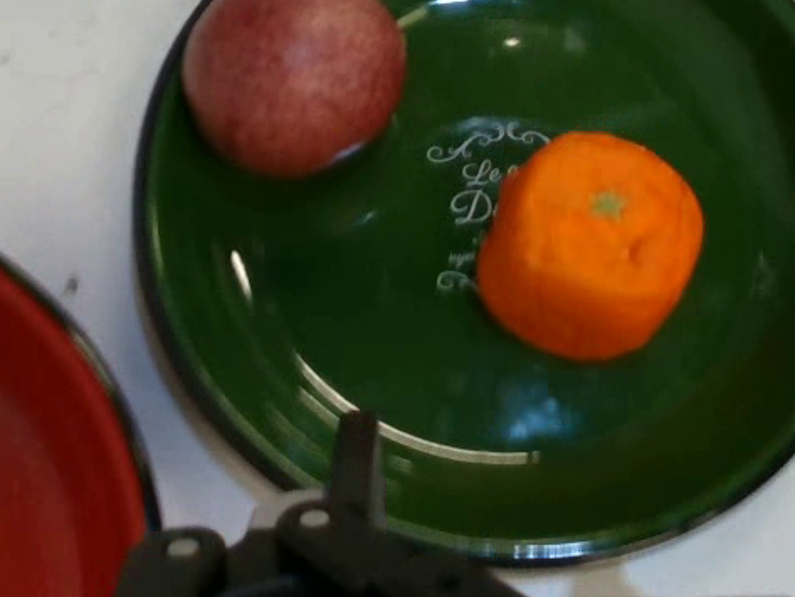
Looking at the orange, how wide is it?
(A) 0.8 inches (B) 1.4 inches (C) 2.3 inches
(C)
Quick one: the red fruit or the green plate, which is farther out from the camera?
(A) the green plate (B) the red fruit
(A)
